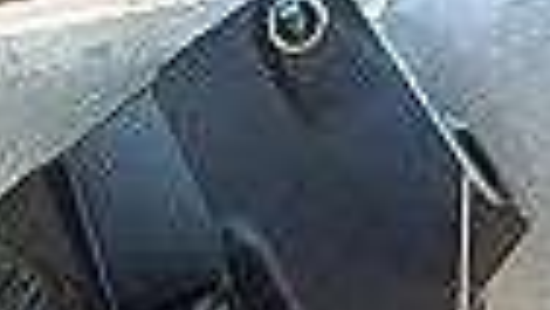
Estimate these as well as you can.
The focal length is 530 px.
dist the surface at <272, 131> to the surface at <172, 277>: 19.8 cm.
the surface at <511, 102> depth: 70.1 cm.
the surface at <55, 20> distance from the surface at <248, 78>: 56.8 cm.
Euclidean distance the surface at <225, 61> to the surface at <383, 260>: 24.4 cm.
the surface at <383, 260> range from camera: 45.7 cm.
measured depth of the surface at <172, 277>: 56.3 cm.
